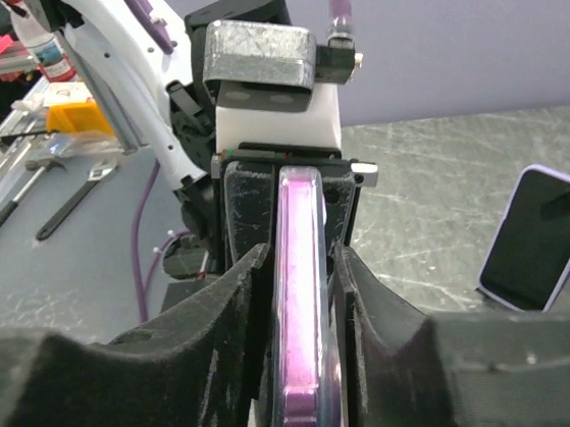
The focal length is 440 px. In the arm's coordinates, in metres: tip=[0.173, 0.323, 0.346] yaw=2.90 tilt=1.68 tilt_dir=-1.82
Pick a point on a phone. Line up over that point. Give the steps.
Phone: at (555, 205)
Where the gripper would land: below the picture
Gap right in the picture ≈ 0.201 m
Gap up in the picture ≈ 0.202 m
Picture right, in the arm's axes = (cos(yaw), sin(yaw)) = (cos(2.90), sin(2.90)) = (-0.971, 0.239)
Picture up, in the arm's axes = (-sin(yaw), cos(yaw)) = (-0.239, -0.971)
Move = gap right × picture right + gap up × picture up = 0.201 × (-0.971, 0.239) + 0.202 × (-0.239, -0.971) = (-0.243, -0.148) m
New position = tip + move = (0.173, 0.323) + (-0.243, -0.148) = (-0.070, 0.175) m
Distance to move = √((-0.243)² + (-0.148)²) = 0.285 m
Lined up already (within 0.02 m)? 0.285 ≥ 0.02, so no
